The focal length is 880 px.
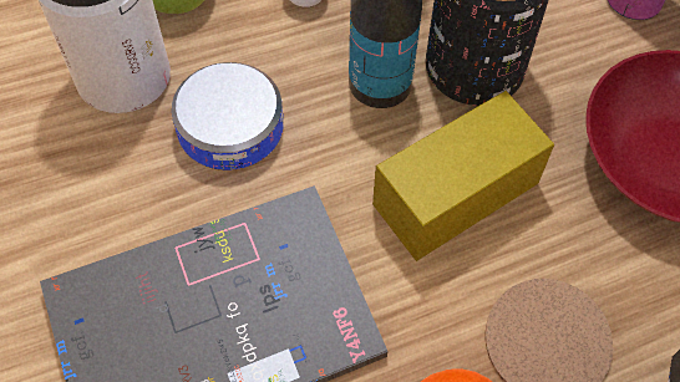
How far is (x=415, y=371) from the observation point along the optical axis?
0.628 m

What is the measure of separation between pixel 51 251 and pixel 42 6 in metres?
0.178

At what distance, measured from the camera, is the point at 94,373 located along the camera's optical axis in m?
0.614

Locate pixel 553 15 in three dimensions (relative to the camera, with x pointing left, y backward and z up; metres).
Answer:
(-0.193, -0.782, 0.159)

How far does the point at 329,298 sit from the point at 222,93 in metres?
0.183

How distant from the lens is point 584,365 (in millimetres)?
625

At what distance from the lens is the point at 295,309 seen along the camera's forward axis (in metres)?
0.636

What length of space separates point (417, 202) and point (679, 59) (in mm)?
274

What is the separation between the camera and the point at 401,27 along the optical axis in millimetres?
643

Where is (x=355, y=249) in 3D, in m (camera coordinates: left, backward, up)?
(-0.012, -0.672, -0.044)

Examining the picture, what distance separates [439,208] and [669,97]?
253 mm

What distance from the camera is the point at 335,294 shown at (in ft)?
2.103

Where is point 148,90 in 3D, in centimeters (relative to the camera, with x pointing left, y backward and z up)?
(15.1, -71.3, 8.0)

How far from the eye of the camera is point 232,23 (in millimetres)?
774

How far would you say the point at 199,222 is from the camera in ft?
2.240

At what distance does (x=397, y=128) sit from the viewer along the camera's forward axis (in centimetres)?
72.4
